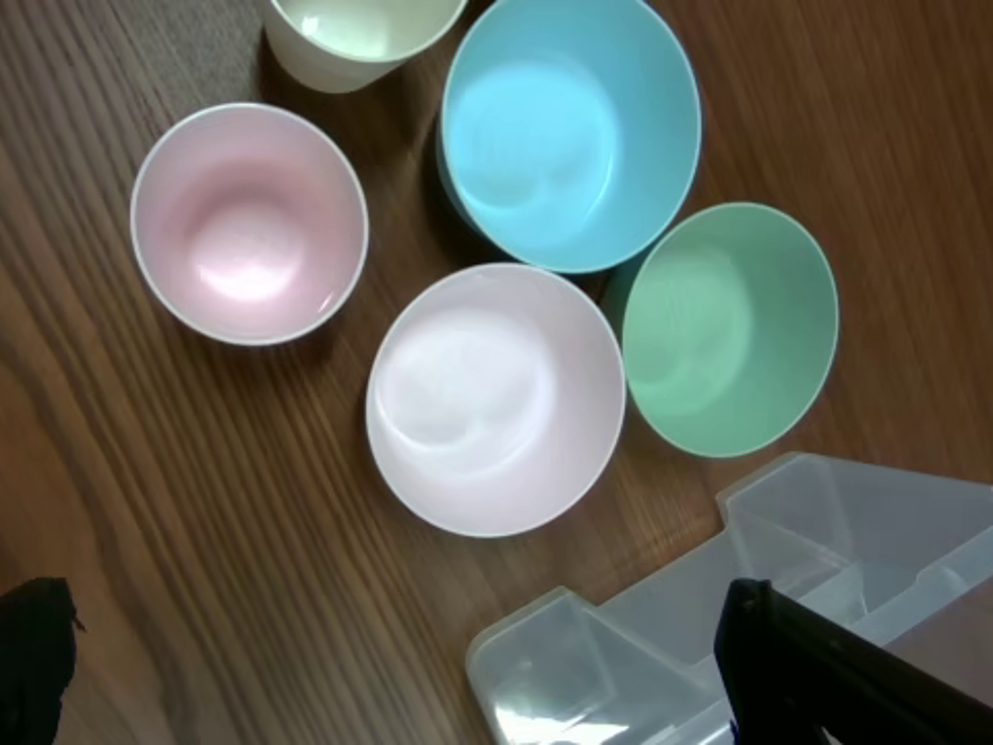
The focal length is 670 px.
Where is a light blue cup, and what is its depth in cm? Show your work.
Position in the image: (572, 116)
Edges: (441, 136), (700, 136)
Apparent span = 700 - 441 = 259 px
Real span ≈ 11.4 cm
Distance = focal length * real span / apparent span = 670 * 11.4 / 259 = 29.5 cm
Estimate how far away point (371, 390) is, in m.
0.275
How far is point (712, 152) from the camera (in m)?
0.349
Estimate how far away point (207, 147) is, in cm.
24.5
